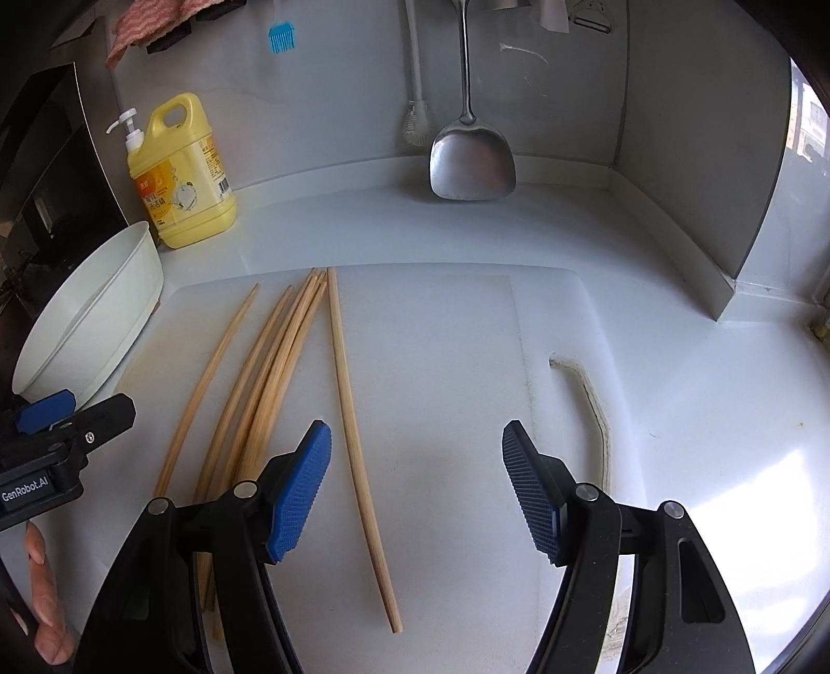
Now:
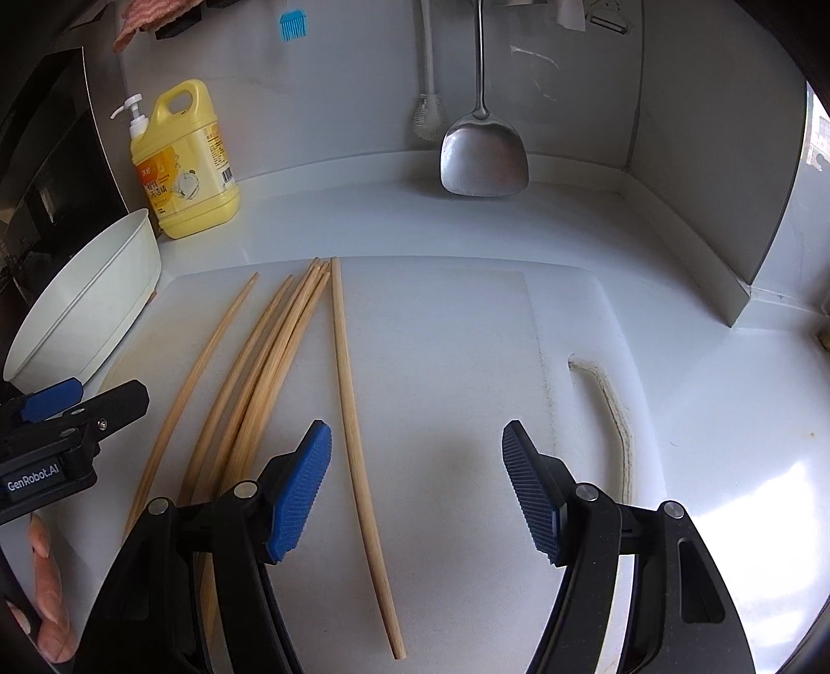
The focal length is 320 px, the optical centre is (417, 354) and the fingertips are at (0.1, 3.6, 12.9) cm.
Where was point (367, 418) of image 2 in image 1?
[367, 417]
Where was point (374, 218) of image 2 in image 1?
[368, 225]
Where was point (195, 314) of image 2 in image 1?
[201, 324]
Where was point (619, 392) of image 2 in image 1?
[598, 388]
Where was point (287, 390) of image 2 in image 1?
[292, 393]
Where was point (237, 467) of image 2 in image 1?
[247, 470]
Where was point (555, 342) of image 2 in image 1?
[538, 342]
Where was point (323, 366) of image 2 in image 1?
[324, 370]
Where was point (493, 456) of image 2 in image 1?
[490, 454]
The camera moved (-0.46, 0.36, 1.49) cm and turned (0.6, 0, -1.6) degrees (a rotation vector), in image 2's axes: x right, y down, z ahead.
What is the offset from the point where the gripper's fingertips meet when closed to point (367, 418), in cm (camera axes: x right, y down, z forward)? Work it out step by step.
Match in image 1: (367, 417)
Lens distortion: small
With the camera's turn undone = (367, 417) rotated by (-0.6, 0, 1.6) degrees = (365, 419)
Disparity in x = 365 - 367 = -2 px, too small to triangulate
Depth by eye ≈ 14.6 cm
Right of the camera = (x - centre x) * depth / focal length = (367 - 417) * 14.6 / 320 = -2.3 cm
Down from the camera = (y - centre y) * depth / focal length = (418 - 354) * 14.6 / 320 = 2.9 cm
Offset = (right, down, depth) - fingertips = (-2.3, 2.9, 14.6) - (0.1, 3.6, 12.9) = (-2.4, -0.7, 1.7) cm
Between the fingers? no
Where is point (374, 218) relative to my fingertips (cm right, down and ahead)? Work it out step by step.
Match in image 1: (368, 225)
Lens distortion: small
With the camera's turn undone = (368, 225) rotated by (-0.6, 0, 1.6) degrees = (372, 228)
Disparity in y = 228 - 218 = 10 px
Pixels from centre = 228 - 354 = -126 px
Depth = (focal length * move down - pixels from centre * move ahead) / disparity = (320 * 0.36 - (-126) * 1.49) / 10 = (115.2 - (-187.74)) / 10 = 302.94 / 10 = 30.3 cm
Right of the camera ≈ -4.3 cm
Down from the camera ≈ -13.8 cm
Offset = (right, down, depth) - fingertips = (-4.3, -13.8, 30.3) - (0.1, 3.6, 12.9) = (-4.4, -17.4, 17.4) cm
Between the fingers? no
